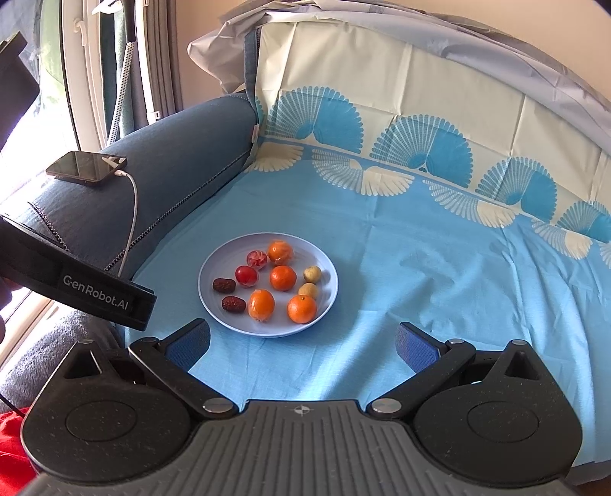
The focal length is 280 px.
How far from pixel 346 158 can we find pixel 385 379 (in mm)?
580

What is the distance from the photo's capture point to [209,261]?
0.418m

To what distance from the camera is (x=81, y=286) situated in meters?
0.093

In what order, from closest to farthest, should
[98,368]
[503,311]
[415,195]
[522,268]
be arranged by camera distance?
[98,368]
[503,311]
[522,268]
[415,195]

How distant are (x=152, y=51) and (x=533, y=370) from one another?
1205mm

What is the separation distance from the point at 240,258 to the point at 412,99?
565 millimetres

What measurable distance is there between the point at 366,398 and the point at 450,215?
47.2 cm

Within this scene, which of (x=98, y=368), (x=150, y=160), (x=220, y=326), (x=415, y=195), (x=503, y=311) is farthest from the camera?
(x=415, y=195)

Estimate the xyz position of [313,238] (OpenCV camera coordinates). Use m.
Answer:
(0.019, -0.031, 0.518)

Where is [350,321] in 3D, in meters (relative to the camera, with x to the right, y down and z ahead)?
(0.064, 0.090, 0.381)

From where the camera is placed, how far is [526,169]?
0.573m

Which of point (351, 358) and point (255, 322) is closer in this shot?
point (351, 358)

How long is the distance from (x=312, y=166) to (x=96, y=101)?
94.1cm

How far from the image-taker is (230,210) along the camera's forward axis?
1.801 feet

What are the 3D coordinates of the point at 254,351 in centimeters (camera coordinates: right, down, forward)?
(-6.2, 12.1, 34.3)

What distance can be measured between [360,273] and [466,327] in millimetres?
193

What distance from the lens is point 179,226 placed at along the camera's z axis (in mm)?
505

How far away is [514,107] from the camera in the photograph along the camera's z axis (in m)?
0.512

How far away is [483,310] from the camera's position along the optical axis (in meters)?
0.398

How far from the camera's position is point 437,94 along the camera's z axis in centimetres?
57.6

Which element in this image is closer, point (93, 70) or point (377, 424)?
point (377, 424)

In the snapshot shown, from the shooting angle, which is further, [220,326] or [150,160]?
[150,160]

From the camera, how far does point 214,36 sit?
600 mm
